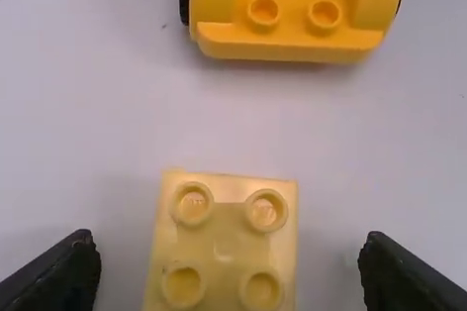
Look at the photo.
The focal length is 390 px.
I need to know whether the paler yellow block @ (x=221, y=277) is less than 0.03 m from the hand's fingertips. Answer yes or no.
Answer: yes
